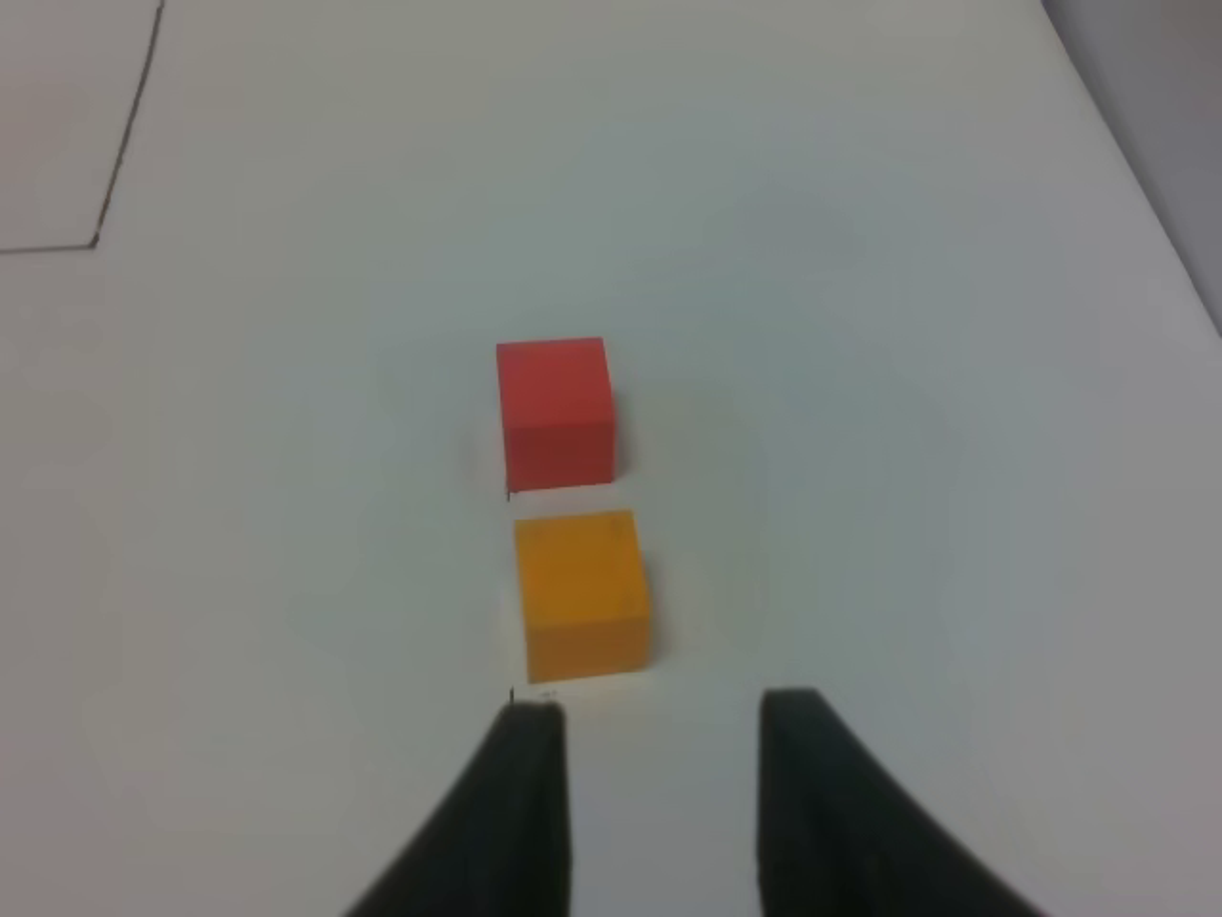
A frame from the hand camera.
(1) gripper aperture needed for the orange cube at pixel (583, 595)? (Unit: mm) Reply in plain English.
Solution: Probably around 40 millimetres.
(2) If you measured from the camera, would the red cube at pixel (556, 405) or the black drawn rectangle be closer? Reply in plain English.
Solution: The red cube is closest.
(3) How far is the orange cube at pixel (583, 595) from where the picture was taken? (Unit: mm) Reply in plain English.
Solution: It's about 360 millimetres away.
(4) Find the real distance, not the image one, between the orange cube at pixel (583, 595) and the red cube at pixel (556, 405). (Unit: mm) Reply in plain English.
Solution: It's about 76 millimetres.
